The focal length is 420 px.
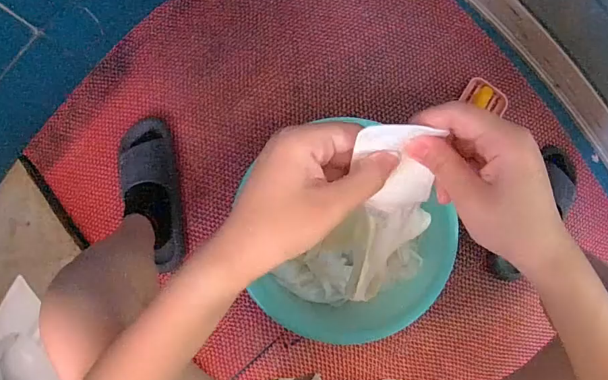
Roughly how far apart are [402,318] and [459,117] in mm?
429

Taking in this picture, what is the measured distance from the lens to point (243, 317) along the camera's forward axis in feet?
2.32

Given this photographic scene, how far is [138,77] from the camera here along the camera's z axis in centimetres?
73.6

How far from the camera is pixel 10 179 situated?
0.70 metres

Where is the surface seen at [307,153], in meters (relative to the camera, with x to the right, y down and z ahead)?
(0.002, -0.019, 0.220)

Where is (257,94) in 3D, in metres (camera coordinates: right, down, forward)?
(-0.085, -0.176, 0.740)

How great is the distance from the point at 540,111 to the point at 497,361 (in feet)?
1.65

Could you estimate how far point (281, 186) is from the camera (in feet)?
0.71

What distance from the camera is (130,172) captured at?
707mm

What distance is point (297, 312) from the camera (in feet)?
2.02

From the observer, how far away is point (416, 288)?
59.3cm

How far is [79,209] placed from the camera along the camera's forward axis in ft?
2.29

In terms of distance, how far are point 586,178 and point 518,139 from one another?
662 millimetres

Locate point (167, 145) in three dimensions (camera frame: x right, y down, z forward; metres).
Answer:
(-0.249, -0.088, 0.729)

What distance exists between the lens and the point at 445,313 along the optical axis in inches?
27.87
